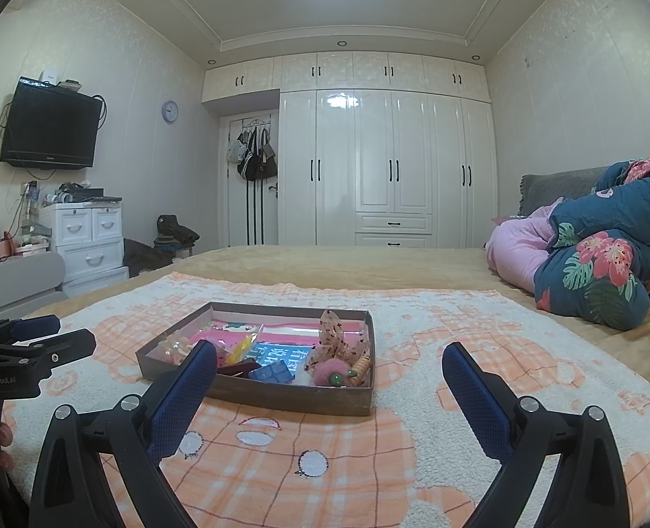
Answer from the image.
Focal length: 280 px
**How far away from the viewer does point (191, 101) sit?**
It's about 250.3 centimetres away.

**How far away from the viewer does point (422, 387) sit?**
It's about 29.7 centimetres away.

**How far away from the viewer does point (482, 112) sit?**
It's about 240.7 centimetres away.

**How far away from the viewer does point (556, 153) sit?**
It's about 145.8 centimetres away.

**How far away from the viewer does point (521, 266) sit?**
It's about 69.3 centimetres away.

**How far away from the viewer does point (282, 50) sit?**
It's about 241.0 centimetres away.

